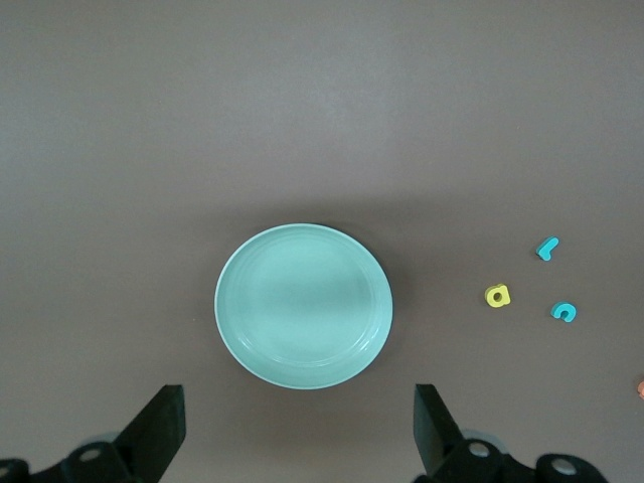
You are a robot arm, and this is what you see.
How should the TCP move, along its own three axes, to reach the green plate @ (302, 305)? 0.7 inches to the left, 1.3 inches down and 11.3 inches forward.
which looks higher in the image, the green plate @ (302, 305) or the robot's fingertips The green plate @ (302, 305).
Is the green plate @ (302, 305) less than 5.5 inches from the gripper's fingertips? No.
